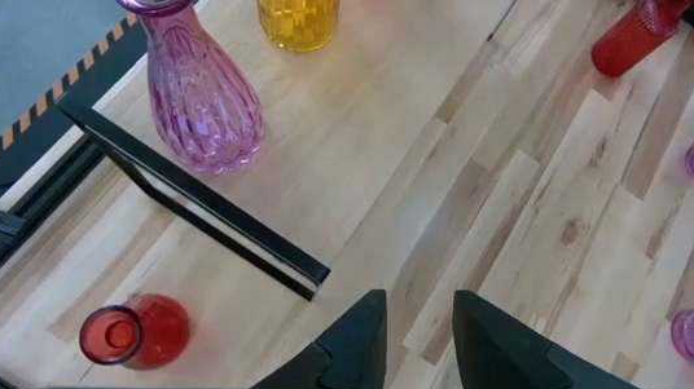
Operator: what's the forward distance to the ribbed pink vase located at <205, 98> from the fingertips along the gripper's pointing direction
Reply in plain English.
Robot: That'd be 15.3 centimetres.
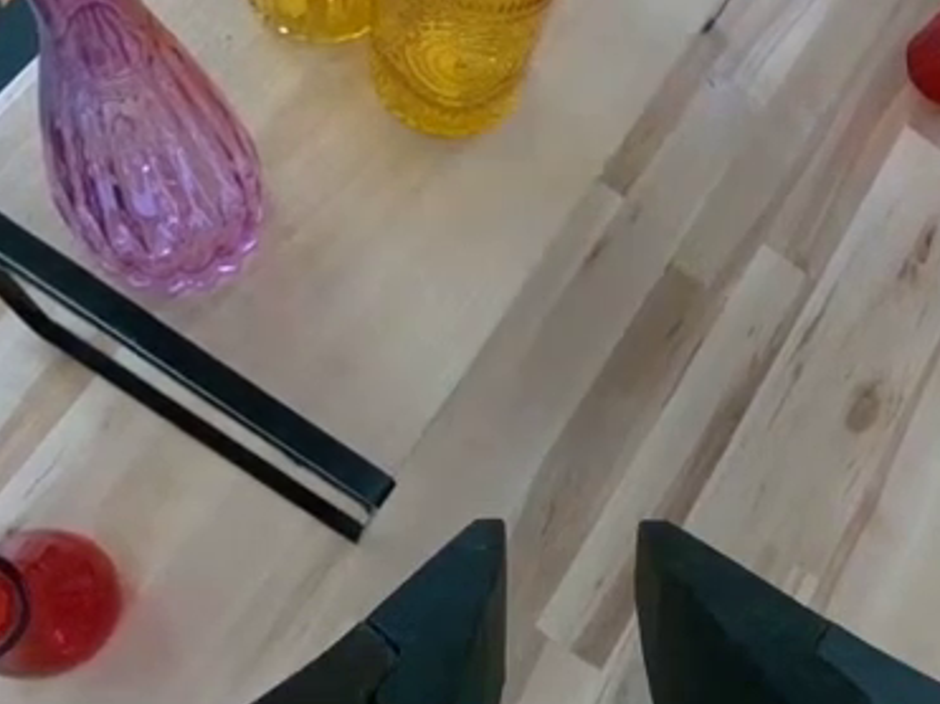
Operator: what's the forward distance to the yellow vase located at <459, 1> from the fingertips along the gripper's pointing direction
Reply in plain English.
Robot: That'd be 19.6 centimetres.
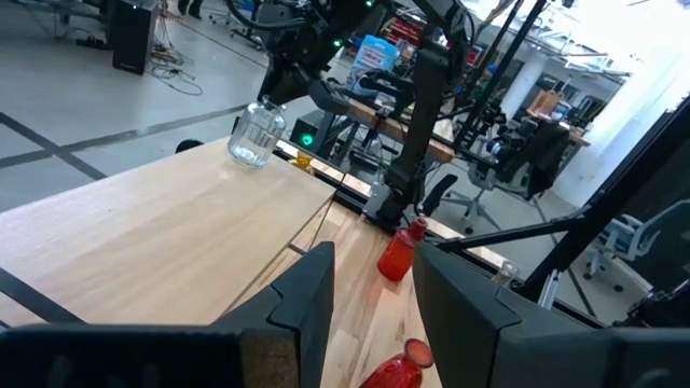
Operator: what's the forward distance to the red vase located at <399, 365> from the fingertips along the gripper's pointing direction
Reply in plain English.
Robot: That'd be 21.3 centimetres.
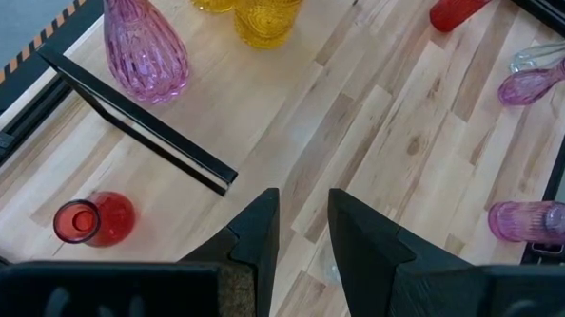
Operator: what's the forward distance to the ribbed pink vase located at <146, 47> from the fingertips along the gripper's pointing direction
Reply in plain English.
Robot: That'd be 15.4 centimetres.
